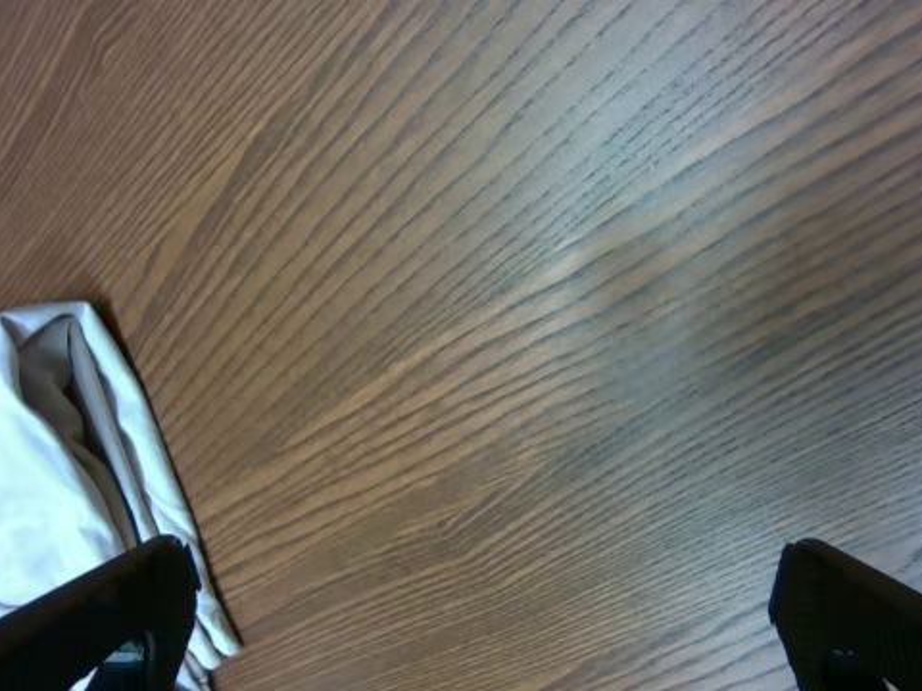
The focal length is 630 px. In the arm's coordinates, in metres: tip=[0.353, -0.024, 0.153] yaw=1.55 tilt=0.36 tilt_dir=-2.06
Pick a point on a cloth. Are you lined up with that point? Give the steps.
Cloth: pixel (25, 482)
Going straight down, the gripper lands at: (618, 327)
Gap right in the picture ≈ -0.312 m
Gap up in the picture ≈ -0.106 m
Picture right, in the arm's axes = (cos(yaw), sin(yaw)) = (cos(1.55), sin(1.55)) = (0.021, 1.000)
Picture up, in the arm's axes = (-sin(yaw), cos(yaw)) = (-1.000, 0.021)
Move = gap right × picture right + gap up × picture up = -0.312 × (0.021, 1.000) + (-0.106) × (-1.000, 0.021) = (0.099, -0.314) m
New position = tip + move = (0.353, -0.024) + (0.099, -0.314) = (0.452, -0.338) m
Length of the move = √(0.099² + (-0.314)²) = 0.329 m
Lined up (within 0.02 m)? 0.329 ≥ 0.02, so no
